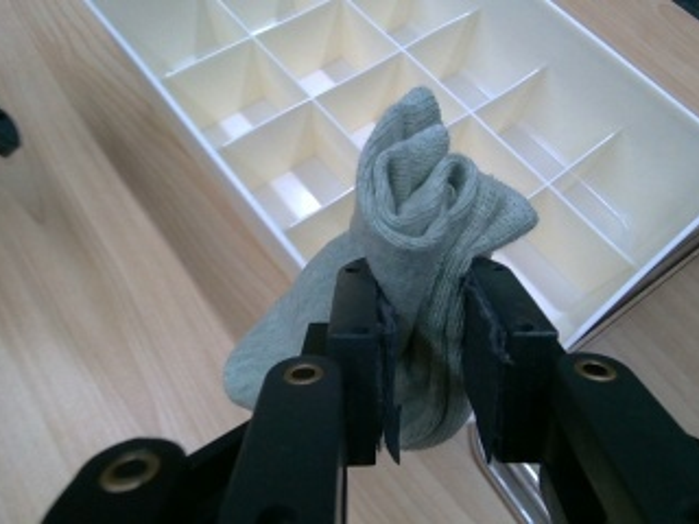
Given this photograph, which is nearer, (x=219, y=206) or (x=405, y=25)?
(x=219, y=206)

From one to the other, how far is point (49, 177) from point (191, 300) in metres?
0.12

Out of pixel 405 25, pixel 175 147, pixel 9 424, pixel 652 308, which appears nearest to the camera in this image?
pixel 9 424

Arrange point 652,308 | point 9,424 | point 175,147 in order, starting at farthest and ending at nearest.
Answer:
point 175,147
point 652,308
point 9,424

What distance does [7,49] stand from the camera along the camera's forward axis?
33.3 centimetres

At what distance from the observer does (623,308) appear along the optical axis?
0.838ft

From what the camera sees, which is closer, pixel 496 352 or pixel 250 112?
pixel 496 352

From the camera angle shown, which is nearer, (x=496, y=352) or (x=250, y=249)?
(x=496, y=352)

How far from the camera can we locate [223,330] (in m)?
0.25

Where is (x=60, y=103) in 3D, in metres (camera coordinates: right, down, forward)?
(-0.184, -0.101, 0.313)

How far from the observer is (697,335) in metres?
0.25

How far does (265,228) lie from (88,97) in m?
0.20

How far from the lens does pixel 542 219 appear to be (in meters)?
0.25

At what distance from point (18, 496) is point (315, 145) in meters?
0.23

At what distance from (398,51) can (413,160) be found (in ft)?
0.70

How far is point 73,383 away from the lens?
0.24m

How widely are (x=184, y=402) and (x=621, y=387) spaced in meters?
0.22

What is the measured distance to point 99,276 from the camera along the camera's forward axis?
10.44 inches

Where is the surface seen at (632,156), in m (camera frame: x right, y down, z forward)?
(0.157, -0.059, 0.253)

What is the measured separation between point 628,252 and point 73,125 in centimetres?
34.6

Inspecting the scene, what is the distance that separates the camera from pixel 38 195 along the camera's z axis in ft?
0.94

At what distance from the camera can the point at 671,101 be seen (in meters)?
0.22

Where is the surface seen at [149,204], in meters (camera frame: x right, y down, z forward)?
(-0.116, -0.034, 0.283)
